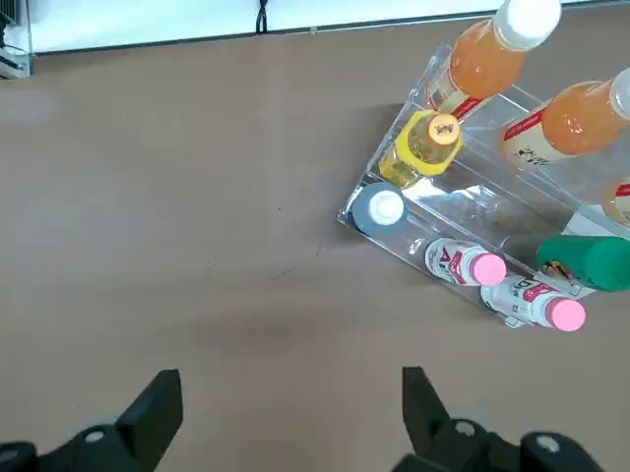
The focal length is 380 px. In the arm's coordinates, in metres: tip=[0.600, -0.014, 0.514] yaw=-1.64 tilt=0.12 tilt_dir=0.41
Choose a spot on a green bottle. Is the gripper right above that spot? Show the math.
Green bottle: at (596, 261)
Where the gripper would land: (329, 266)
Offset right in the image ≈ 0.311 m
Offset up in the image ≈ 0.022 m
Image right, in the arm's axes = (cos(yaw), sin(yaw)) = (cos(-1.64), sin(-1.64)) = (-0.069, -0.998)
Image up, in the arm's axes = (-sin(yaw), cos(yaw)) = (0.998, -0.069)
Move = offset right × image right + offset up × image up = 0.311 × (-0.069, -0.998) + 0.022 × (0.998, -0.069) = (0.000, -0.312) m
Target = tip + move = (0.600, -0.014) + (0.000, -0.312) = (0.600, -0.326) m
Length of the move = √(0.000² + (-0.312)²) = 0.312 m
Lined up (within 0.02 m)? 0.312 ≥ 0.02, so no
